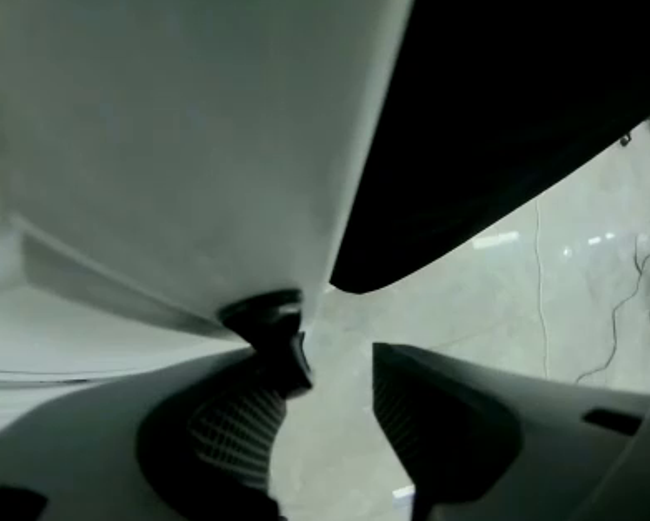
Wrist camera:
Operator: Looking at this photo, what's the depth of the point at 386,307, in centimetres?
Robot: It's 62.6 centimetres away.
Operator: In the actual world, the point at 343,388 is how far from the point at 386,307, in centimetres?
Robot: My estimate is 22.3 centimetres.
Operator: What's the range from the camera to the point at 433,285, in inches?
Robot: 25.3 inches, roughly.
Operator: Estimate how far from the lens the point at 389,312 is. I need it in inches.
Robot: It's about 24.5 inches away.
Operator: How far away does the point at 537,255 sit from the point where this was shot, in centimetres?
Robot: Depth: 66.6 centimetres.
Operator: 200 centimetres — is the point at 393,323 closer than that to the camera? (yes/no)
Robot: yes
